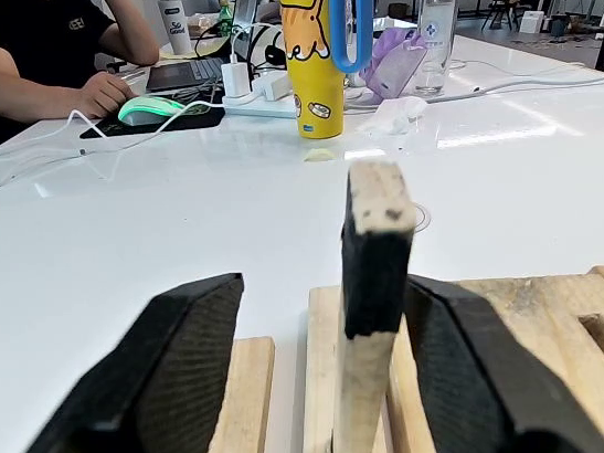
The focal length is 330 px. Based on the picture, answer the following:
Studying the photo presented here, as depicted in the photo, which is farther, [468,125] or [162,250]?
[468,125]

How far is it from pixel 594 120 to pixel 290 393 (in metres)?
0.555

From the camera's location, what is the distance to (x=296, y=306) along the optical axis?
227 millimetres

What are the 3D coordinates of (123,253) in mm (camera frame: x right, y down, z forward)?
(-157, 25, 301)

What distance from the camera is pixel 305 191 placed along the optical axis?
37.1 cm

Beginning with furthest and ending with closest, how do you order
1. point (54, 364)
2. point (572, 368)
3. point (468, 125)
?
point (468, 125) → point (54, 364) → point (572, 368)

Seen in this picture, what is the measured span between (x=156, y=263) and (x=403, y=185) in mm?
266

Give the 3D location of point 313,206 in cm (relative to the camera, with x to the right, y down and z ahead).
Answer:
(1.2, -2.0, 34.3)

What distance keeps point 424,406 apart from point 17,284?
0.329m

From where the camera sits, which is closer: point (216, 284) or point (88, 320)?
point (216, 284)

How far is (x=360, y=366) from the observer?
0.221ft

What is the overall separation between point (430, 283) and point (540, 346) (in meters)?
0.124

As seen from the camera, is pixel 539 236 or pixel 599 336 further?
pixel 539 236

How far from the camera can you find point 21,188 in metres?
0.448

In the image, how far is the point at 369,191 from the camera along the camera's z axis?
0.200 feet

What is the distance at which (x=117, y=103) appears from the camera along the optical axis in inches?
26.74

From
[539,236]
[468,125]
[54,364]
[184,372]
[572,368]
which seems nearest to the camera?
[184,372]

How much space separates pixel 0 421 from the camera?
0.578 feet

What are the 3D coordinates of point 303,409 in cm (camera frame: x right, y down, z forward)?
(0.0, 9.4, 16.4)

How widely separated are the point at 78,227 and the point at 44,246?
0.036m

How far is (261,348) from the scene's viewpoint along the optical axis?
7.22 inches

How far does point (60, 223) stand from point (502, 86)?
0.724 meters

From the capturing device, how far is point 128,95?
698 mm
